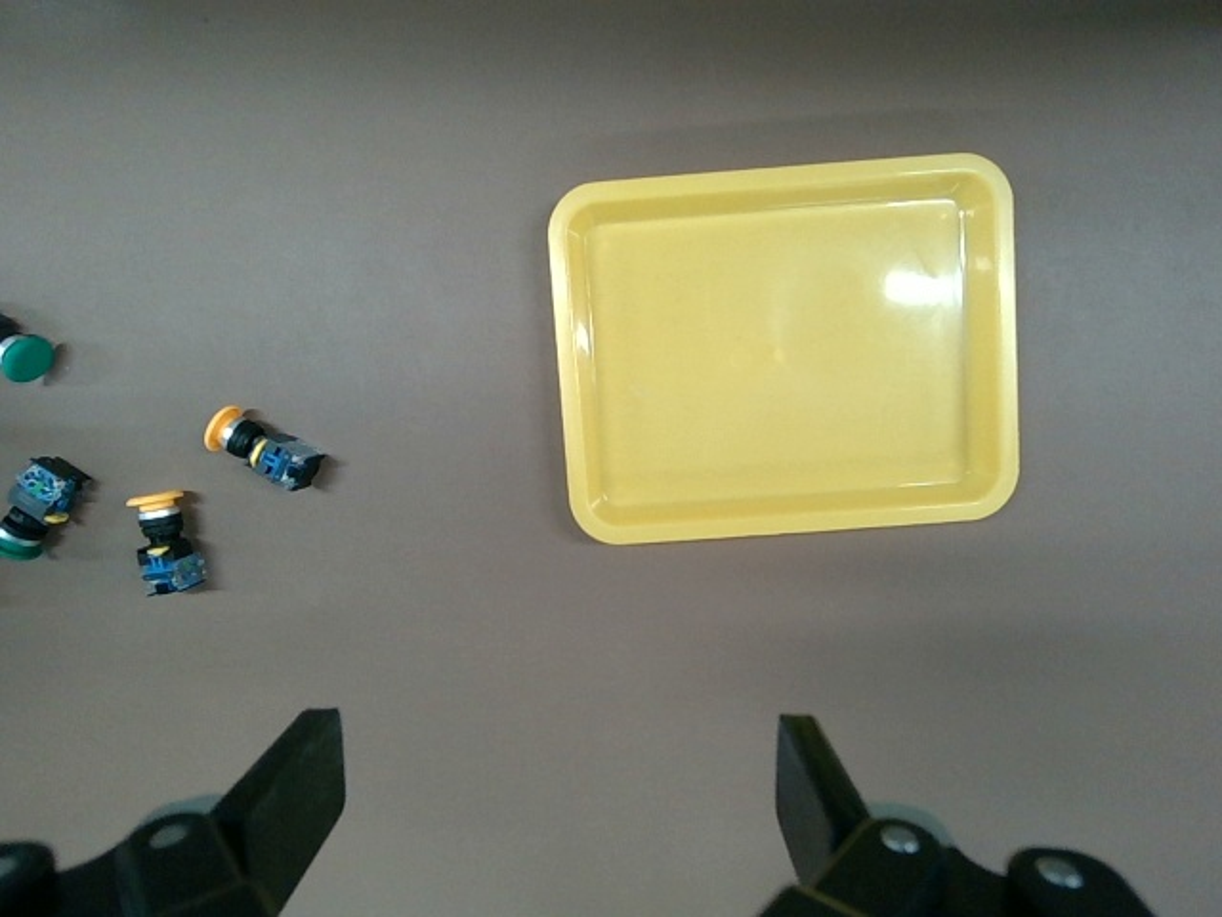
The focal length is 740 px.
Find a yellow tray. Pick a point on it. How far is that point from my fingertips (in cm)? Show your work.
Where the fingertips would meet: at (567, 730), depth ~ 16.4 cm
Yellow tray: at (787, 339), depth ~ 56.2 cm
Forward = object depth - fingertip depth = 56.2 - 16.4 = 39.8 cm
Right of the fingertips ~ 14.2 cm
Down from the fingertips ~ -15.3 cm
Distance = sqrt(forward**2 + right**2 + down**2) = sqrt(39.8**2 + 14.2**2 + (-15.3)**2) = 44.9 cm
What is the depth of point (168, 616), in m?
0.603
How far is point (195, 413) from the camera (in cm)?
58.5
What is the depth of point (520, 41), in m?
0.549
